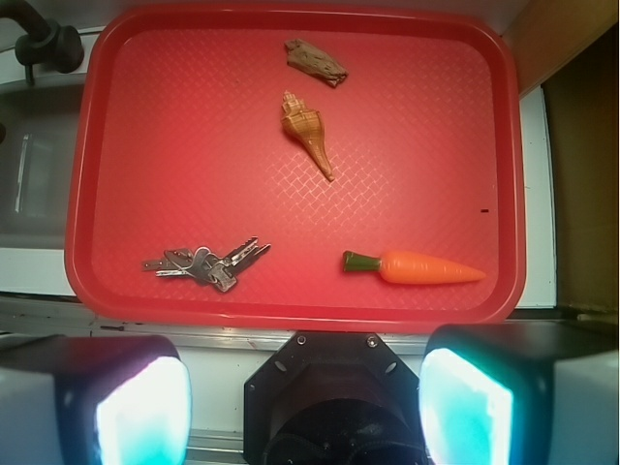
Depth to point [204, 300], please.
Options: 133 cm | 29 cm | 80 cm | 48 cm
29 cm
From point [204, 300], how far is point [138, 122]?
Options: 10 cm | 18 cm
18 cm
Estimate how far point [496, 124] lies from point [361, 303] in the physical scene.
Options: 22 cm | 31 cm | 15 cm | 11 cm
22 cm
